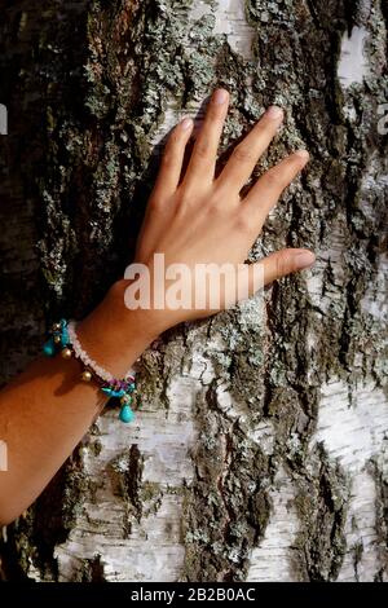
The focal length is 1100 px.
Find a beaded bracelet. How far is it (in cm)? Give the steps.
Pixel: (89, 366)
Edge pixels: (52, 329), (133, 414)
Size in pixels = √((133 - 52)² + (414 - 329)²) = 117 px
True size ≈ 8.3 cm
Distance = focal length · true size / size in pixels = 1100 · 8.3 / 117 = 78.0 cm
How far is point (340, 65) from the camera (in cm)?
78.9
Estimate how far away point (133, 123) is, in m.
0.77
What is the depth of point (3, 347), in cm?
86.2
